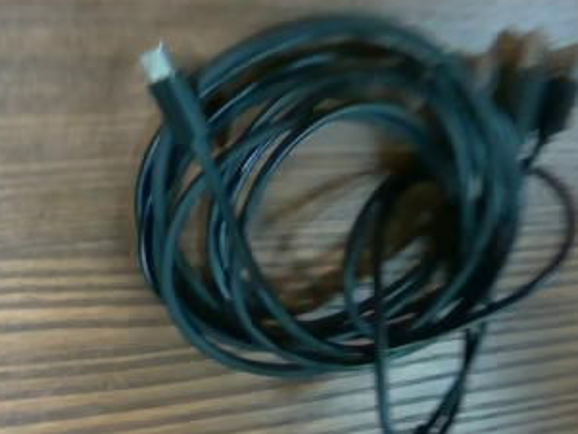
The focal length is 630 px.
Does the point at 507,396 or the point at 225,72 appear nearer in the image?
the point at 225,72

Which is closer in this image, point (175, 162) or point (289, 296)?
point (175, 162)

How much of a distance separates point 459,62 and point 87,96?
11.1 cm

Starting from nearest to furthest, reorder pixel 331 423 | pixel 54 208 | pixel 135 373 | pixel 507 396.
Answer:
pixel 54 208, pixel 135 373, pixel 331 423, pixel 507 396

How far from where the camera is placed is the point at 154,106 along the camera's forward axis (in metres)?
0.168

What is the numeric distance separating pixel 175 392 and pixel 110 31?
11.2cm

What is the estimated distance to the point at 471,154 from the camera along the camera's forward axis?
7.66 inches

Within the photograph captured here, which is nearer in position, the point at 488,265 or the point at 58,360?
the point at 58,360

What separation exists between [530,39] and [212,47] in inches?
4.14

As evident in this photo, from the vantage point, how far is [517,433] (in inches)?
10.49

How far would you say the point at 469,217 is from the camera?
200 mm

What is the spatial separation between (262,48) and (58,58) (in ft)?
0.175

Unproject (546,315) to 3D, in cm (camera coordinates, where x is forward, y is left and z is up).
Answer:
(24.9, -10.1, -3.9)

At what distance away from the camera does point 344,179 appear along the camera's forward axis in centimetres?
19.7

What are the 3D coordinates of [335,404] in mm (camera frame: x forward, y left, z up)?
(225, -16, -68)

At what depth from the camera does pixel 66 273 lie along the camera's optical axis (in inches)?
6.82

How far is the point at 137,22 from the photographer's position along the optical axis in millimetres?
160

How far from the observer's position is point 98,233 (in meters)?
0.173

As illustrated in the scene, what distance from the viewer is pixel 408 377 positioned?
23.3 centimetres

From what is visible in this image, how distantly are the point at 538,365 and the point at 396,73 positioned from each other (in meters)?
0.145

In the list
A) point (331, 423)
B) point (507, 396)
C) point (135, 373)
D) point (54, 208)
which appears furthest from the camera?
point (507, 396)

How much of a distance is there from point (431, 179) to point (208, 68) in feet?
0.264

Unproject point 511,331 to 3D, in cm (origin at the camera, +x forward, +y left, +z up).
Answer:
(24.5, -8.6, -4.5)
